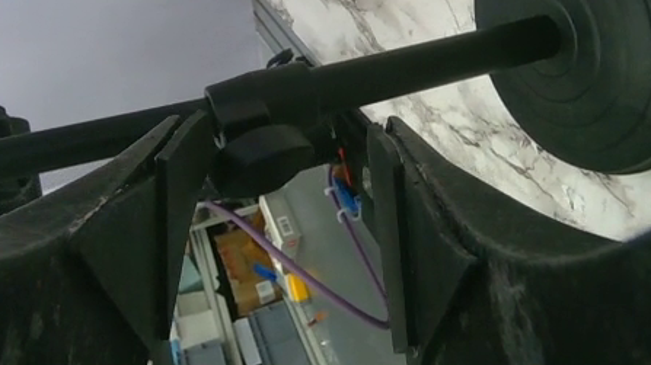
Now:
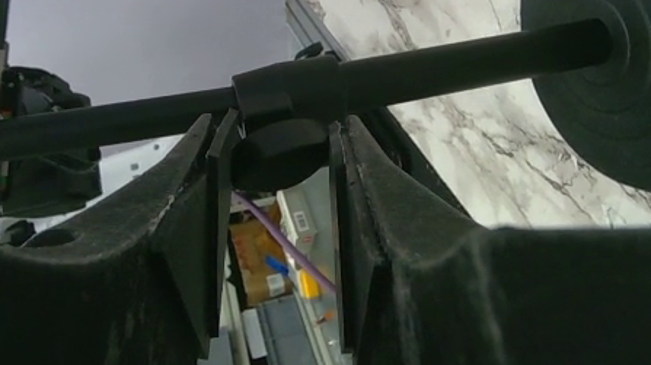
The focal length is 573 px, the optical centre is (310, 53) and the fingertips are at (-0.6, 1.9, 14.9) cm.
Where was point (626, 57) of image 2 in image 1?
[574, 49]
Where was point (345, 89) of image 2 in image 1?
[319, 93]
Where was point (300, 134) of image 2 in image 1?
[278, 139]
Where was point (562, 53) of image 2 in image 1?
[516, 48]
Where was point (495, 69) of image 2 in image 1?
[458, 66]
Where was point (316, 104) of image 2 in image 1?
[292, 109]
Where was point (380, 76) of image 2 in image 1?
[352, 79]
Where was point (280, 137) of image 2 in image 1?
[259, 143]
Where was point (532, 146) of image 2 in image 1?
[495, 135]
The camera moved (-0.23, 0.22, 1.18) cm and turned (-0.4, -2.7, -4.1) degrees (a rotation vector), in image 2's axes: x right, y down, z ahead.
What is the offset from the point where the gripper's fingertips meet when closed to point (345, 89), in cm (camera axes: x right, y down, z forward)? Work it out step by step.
Same point in image 1: (319, 93)
Lens distortion: small
Corrected for the turn = (319, 93) rotated by (0.4, 2.7, 4.1) degrees = (343, 91)
Parallax in x = 343 - 345 = -2 px, too small to triangulate
Depth by eye ~ 16.2 cm
Right of the camera = (x - centre x) * depth / focal length = (345 - 310) * 16.2 / 573 = 1.0 cm
Down from the camera = (y - centre y) * depth / focal length = (89 - 53) * 16.2 / 573 = 1.0 cm
From the fingertips = (right, down, depth) - fingertips = (1.0, 1.0, 16.2) - (-0.6, 1.9, 14.9) = (1.6, -0.9, 1.3) cm
Between the fingers? no
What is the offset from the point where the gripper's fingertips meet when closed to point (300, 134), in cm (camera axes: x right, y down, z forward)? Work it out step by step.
Same point in image 1: (278, 139)
Lens distortion: small
Corrected for the turn = (278, 139) rotated by (0.4, 2.7, 4.1) degrees = (299, 133)
Parallax in x = 299 - 300 = -1 px, too small to triangulate
Depth by eye ~ 14.7 cm
Right of the camera = (x - centre x) * depth / focal length = (300 - 310) * 14.7 / 573 = -0.3 cm
Down from the camera = (y - centre y) * depth / focal length = (134 - 53) * 14.7 / 573 = 2.1 cm
From the fingertips = (right, down, depth) - fingertips = (-0.3, 2.1, 14.7) - (-0.6, 1.9, 14.9) = (0.3, 0.2, -0.2) cm
Between the fingers? yes
